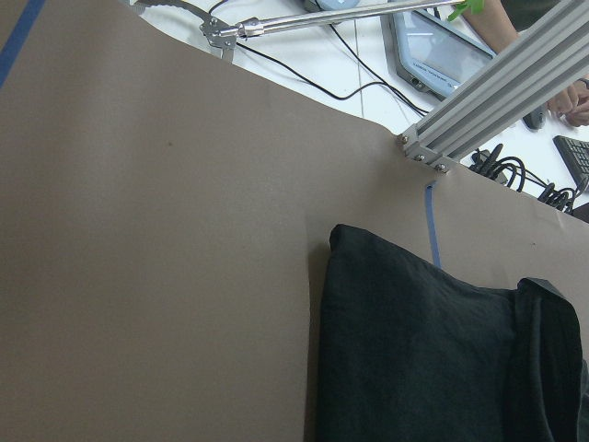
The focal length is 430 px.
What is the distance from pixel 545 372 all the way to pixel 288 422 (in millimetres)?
278

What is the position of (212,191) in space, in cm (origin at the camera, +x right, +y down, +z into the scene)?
(-6.5, -2.5, 33.5)

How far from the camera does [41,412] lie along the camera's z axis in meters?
0.222

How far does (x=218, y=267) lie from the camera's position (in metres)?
0.310

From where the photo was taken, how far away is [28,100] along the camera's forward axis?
292 millimetres

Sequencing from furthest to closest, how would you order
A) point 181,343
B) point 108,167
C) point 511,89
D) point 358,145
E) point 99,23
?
point 358,145 > point 511,89 > point 99,23 > point 108,167 > point 181,343

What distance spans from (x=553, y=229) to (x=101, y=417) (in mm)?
591

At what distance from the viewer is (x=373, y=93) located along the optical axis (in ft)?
2.310

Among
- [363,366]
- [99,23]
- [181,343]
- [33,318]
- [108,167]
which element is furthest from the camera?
[99,23]

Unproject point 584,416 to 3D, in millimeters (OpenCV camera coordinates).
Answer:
(305, 203, 446)

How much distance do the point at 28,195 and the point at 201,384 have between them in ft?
0.522

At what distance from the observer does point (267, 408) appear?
0.283 meters

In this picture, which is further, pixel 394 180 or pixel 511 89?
pixel 394 180

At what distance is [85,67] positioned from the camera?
325 mm

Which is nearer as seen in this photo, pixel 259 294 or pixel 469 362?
pixel 259 294

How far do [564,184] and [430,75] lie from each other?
42.3 centimetres

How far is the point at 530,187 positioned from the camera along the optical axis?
0.825 metres

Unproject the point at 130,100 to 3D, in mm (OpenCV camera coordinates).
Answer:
(-128, -95, 333)

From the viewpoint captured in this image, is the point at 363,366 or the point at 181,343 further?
the point at 363,366

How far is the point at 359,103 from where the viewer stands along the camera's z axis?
67.0cm

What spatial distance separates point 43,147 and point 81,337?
0.129 metres

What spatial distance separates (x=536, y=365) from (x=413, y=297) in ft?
0.446

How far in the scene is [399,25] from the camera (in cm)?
79.8
